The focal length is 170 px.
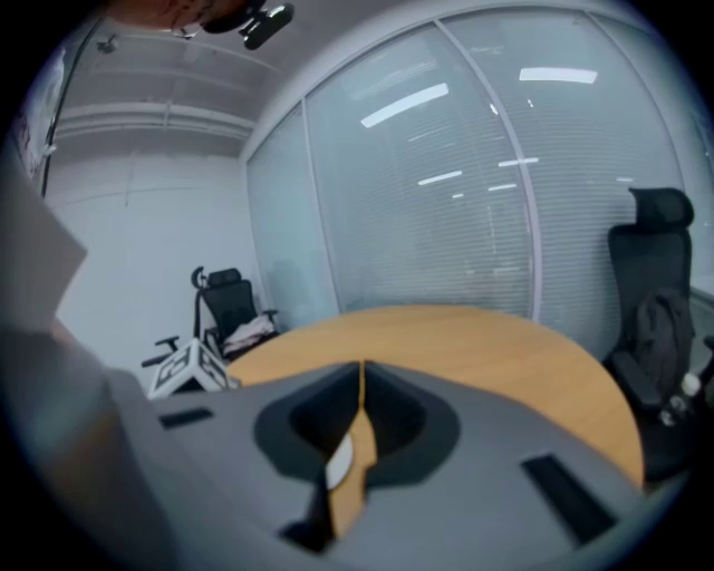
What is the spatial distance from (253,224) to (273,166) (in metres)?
0.666

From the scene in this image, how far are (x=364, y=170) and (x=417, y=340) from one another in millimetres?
858

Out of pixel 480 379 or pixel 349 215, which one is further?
pixel 349 215

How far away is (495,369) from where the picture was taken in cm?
27.8

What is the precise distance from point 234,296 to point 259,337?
0.527 metres

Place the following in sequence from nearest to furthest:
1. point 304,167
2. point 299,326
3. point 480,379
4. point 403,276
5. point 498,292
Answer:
point 480,379, point 498,292, point 403,276, point 304,167, point 299,326

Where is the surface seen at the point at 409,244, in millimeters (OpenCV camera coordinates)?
(241, -175, 775)

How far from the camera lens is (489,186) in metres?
0.525

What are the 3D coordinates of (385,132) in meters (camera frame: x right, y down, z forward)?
(0.133, -0.764, 0.689)

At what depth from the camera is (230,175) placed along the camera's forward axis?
61.30 inches

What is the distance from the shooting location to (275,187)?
1.271 metres

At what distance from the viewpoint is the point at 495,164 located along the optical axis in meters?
0.481

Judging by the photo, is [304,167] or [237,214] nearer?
[304,167]

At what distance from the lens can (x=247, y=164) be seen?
1.504m

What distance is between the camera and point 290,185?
115.7 cm

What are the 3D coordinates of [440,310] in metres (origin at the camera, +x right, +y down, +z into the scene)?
(0.342, 0.124, 0.669)

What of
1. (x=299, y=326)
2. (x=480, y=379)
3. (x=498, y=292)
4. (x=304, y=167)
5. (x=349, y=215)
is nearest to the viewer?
(x=480, y=379)

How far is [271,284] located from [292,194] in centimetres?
92.4

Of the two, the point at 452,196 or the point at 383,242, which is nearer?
the point at 452,196

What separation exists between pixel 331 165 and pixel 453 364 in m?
1.138

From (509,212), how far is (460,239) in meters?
0.232

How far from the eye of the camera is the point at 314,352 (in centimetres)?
51.2

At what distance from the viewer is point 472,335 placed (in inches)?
17.12
